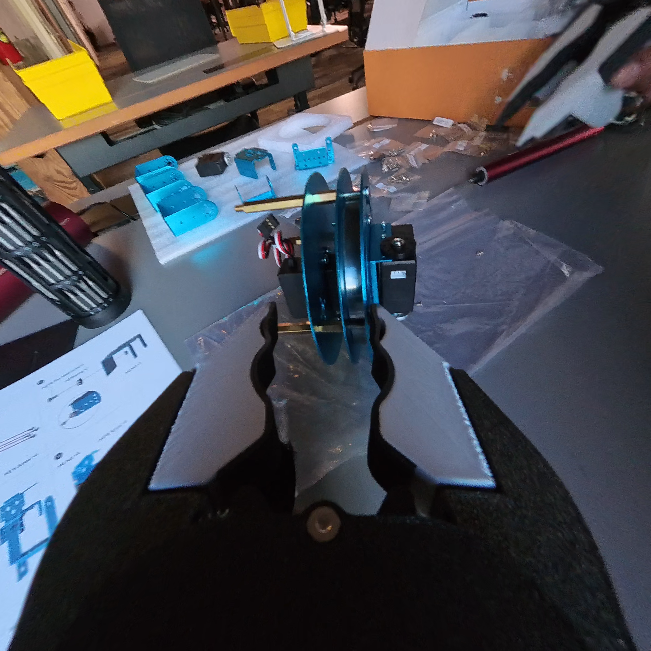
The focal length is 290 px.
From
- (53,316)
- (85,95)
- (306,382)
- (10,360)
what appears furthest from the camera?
(85,95)

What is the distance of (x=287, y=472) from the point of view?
18.0cm

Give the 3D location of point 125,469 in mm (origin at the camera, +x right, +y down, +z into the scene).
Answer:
(-43, 32, 63)

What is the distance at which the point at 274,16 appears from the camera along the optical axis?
1128mm

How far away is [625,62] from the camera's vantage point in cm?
22.5

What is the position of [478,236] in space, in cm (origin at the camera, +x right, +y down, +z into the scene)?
(14.7, -8.4, 28.0)

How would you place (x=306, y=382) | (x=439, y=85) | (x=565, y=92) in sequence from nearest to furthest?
(x=306, y=382), (x=565, y=92), (x=439, y=85)

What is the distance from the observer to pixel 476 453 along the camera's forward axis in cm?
6.7

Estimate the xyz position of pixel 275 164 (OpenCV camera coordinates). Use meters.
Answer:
(-0.077, -0.249, 0.464)

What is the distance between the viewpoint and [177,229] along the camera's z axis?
0.38 metres

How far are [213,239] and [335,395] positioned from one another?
269mm

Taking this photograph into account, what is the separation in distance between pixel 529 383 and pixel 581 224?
0.597 feet

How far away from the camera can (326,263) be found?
15.9 centimetres

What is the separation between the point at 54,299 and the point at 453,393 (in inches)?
13.75

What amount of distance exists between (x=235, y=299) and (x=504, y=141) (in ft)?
1.28

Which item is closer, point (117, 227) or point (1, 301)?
point (1, 301)

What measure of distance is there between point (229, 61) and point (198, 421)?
4.757ft

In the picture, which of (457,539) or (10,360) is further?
(10,360)

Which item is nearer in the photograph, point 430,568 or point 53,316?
point 430,568

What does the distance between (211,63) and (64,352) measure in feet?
4.38

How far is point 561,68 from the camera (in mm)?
281

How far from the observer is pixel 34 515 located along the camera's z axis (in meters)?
0.19

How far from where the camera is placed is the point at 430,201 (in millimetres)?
329
